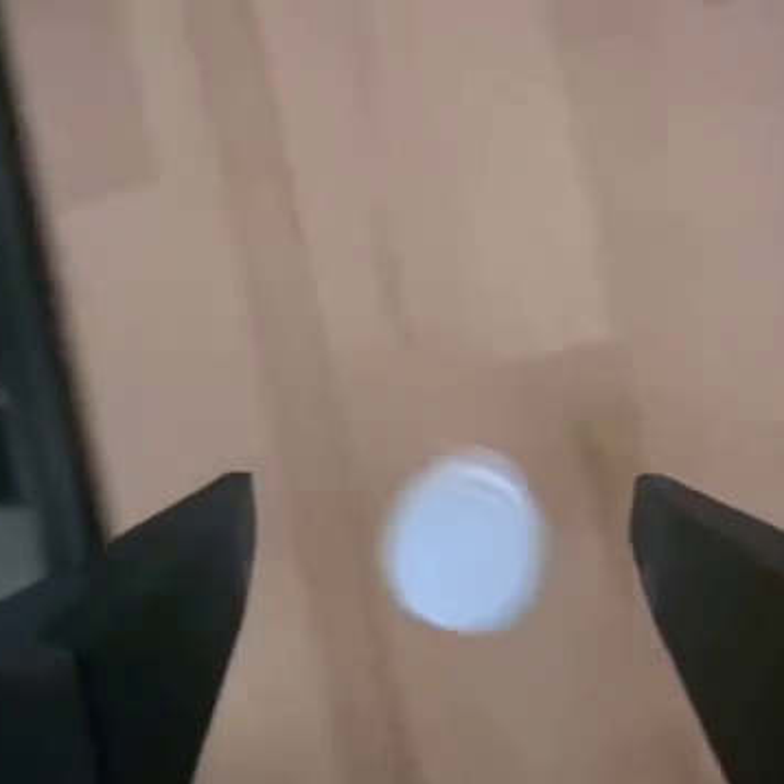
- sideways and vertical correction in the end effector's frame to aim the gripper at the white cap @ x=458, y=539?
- Right by 0.9 cm, then down by 4.7 cm
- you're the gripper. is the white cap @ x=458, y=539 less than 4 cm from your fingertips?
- No
